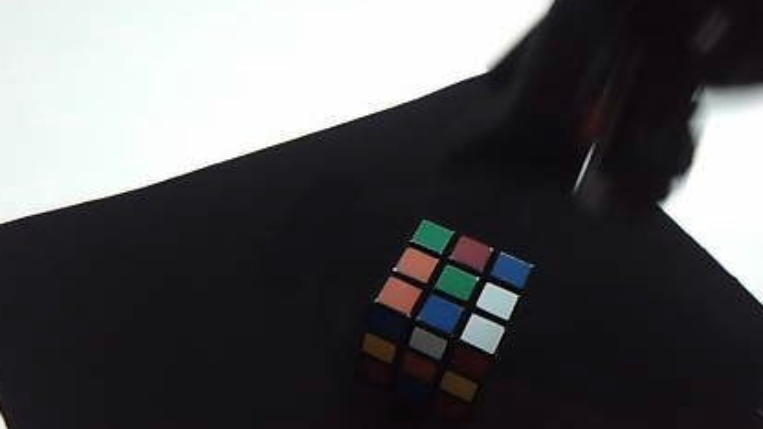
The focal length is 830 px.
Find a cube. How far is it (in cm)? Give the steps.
Pixel: (450, 296)
Opposite edges: (404, 400), (473, 236)
Size in the image = √((473 - 404)² + (400 - 236)²) = 178 px
Actual size ≈ 8.2 cm
Distance from the camera = focal length × actual size / size in the image = 830 × 8.2 / 178 = 38.2 cm
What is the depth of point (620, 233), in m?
0.476
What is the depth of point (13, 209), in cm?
42.5
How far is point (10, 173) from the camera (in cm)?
43.9
